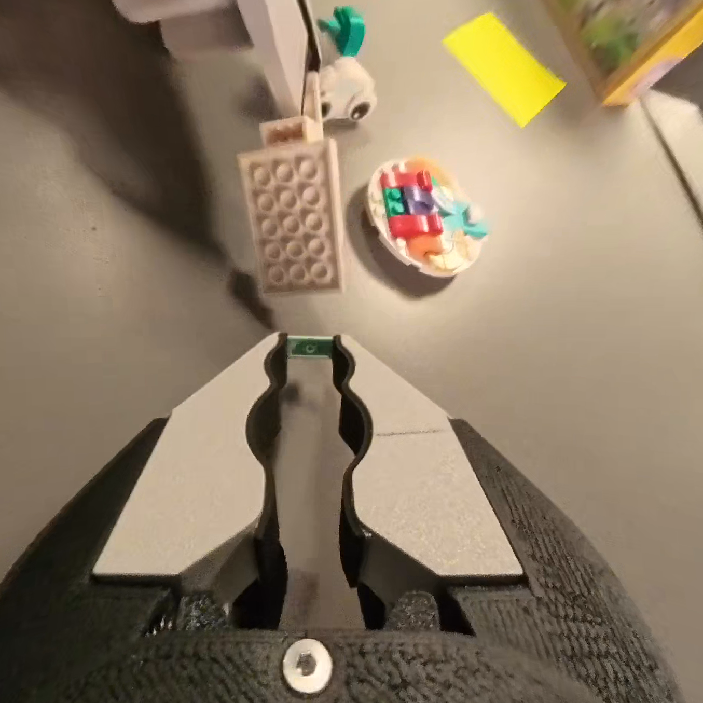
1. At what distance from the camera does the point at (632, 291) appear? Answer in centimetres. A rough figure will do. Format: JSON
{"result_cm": 29}
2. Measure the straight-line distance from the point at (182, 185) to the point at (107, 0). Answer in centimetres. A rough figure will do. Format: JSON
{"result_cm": 10}
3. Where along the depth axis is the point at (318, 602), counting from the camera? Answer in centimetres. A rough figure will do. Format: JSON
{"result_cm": 13}
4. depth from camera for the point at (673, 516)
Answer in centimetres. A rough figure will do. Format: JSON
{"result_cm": 23}
